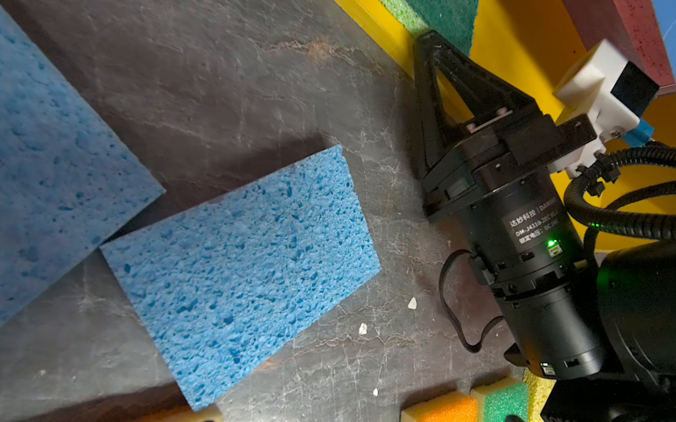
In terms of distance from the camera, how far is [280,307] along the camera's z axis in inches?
6.68

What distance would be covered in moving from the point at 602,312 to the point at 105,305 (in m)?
0.216

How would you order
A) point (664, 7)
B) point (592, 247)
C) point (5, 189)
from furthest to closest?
point (592, 247), point (664, 7), point (5, 189)

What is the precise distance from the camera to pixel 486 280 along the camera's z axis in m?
0.190

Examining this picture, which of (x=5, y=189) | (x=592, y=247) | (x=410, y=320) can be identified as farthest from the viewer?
(x=410, y=320)

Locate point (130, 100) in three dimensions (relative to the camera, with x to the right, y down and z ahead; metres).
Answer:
(-0.086, -0.042, 0.153)

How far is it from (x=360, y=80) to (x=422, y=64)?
39 mm

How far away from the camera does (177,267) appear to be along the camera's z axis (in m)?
0.145

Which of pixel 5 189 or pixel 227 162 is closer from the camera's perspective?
pixel 5 189

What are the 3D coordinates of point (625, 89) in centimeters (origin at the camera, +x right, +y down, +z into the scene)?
(17.1, -6.7, 19.8)

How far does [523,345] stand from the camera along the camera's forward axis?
18.5cm

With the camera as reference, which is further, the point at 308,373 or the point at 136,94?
the point at 308,373

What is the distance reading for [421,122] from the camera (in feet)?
0.678

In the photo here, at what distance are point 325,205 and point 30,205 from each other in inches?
4.59

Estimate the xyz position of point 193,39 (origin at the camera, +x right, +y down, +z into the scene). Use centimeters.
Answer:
(-6.5, -7.2, 16.8)

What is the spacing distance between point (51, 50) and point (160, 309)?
0.099m

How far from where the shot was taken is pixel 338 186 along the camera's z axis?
0.632 ft

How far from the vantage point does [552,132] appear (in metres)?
0.160

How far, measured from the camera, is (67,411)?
0.439 ft

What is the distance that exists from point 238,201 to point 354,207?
0.217ft

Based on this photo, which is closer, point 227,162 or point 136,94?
point 136,94

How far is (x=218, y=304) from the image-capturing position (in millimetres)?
153

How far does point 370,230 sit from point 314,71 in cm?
9.5
